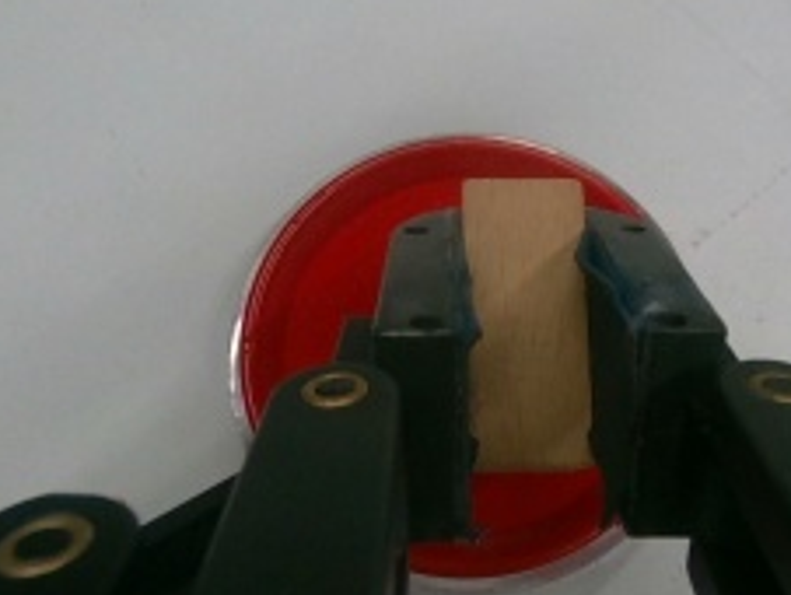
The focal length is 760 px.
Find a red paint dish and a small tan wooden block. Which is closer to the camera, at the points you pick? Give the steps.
Red paint dish: at (316, 281), depth ≈ 13.2 cm
Small tan wooden block: at (523, 211), depth ≈ 10.3 cm
Comparison: 10.3 < 13.2
Closer to the camera: small tan wooden block
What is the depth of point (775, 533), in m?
0.065
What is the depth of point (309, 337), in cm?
12.9
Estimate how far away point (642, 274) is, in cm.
9.1
